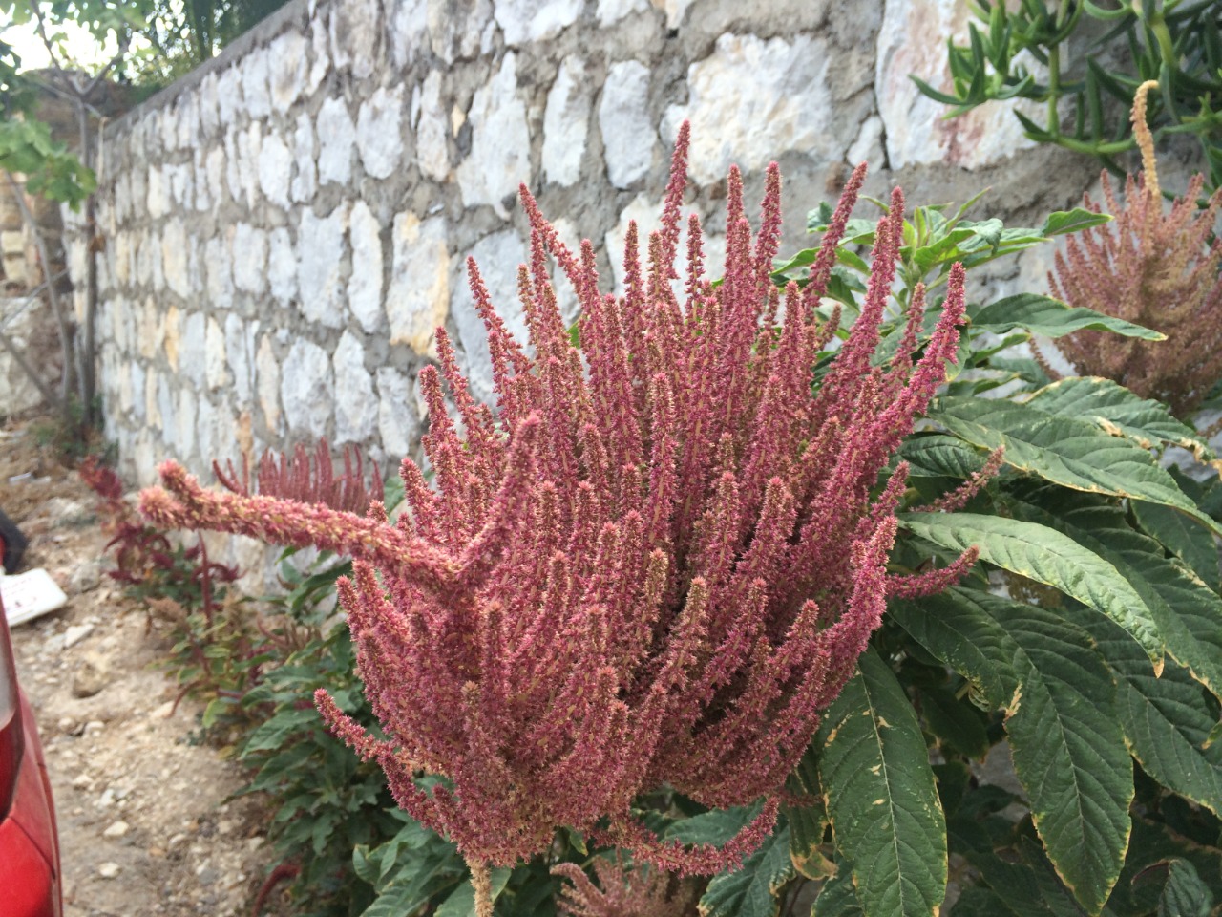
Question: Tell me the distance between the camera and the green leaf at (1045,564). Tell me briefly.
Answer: 0.78 meters from the camera.

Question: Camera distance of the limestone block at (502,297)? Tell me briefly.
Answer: Maybe 1.75 meters.

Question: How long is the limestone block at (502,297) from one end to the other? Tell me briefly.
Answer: Around 0.25 meters long.

